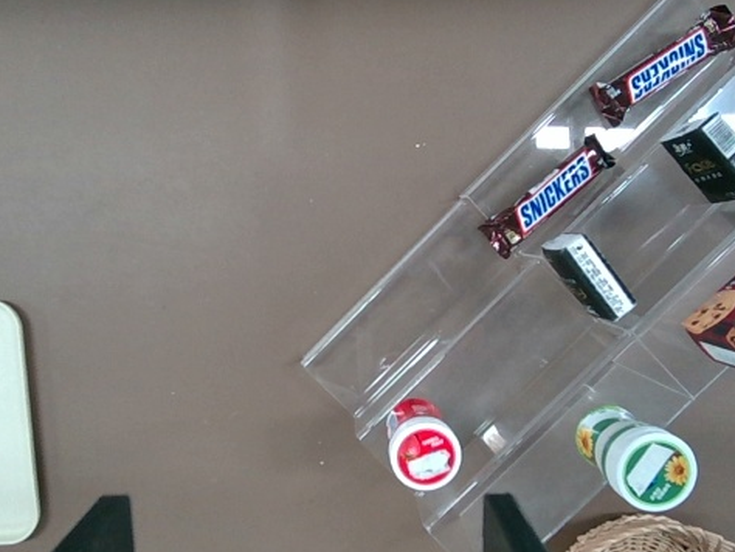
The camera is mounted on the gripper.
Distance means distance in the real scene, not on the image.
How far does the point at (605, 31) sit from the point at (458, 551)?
50.5 centimetres.
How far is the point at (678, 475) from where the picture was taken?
38.9 centimetres.
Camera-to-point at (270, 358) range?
60.8 centimetres.
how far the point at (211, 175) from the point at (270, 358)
18.9 centimetres.
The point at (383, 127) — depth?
60.3 centimetres.
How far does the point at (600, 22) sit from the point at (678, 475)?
43.1 centimetres.
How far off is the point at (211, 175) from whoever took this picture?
59.6 centimetres.
